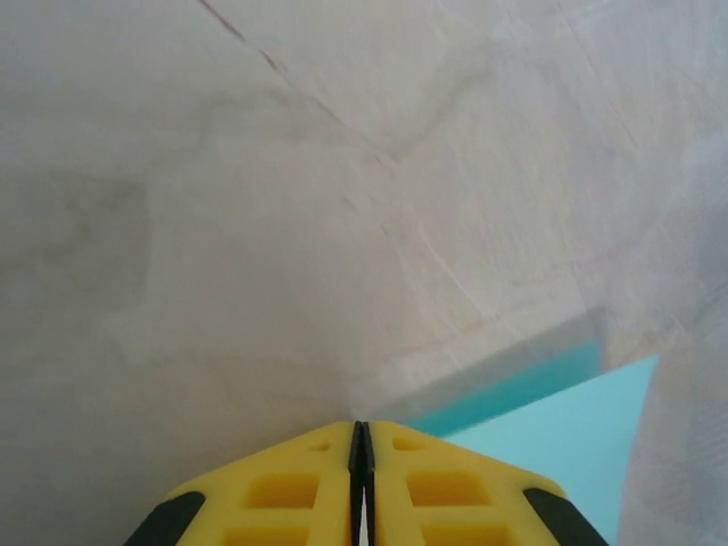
- Give an estimate of the distance between the surface at [398, 453] and the surface at [647, 520].
A) 10 inches
B) 4 inches
C) 7 inches
D) 3 inches
- C) 7 inches
- Give an estimate of the distance between the surface at [391, 458] and the surface at [101, 315]. (Unit: inches) No need to be exact.
- 2 inches
- Say which is more distant from the camera: the surface at [647, 520] or the surface at [398, 453].
A) the surface at [398, 453]
B) the surface at [647, 520]
- B) the surface at [647, 520]
- The surface at [257, 121] is how far from the camera?
A) 2 inches
B) 6 inches
C) 3 inches
- C) 3 inches
- From where this photo was taken, how far away is the surface at [101, 315]?
A) 2 inches
B) 6 inches
C) 4 inches
D) 3 inches
- D) 3 inches
- Does the surface at [199, 162] fall at a range of less than 5 inches from the camera?
A) No
B) Yes
- B) Yes
- Could you estimate how far the surface at [187, 357] is from the camera?
A) 9 inches
B) 3 inches
C) 5 inches
- B) 3 inches
- What's the distance to the surface at [391, 458] from the camera position?
A) 2 inches
B) 3 inches
- B) 3 inches
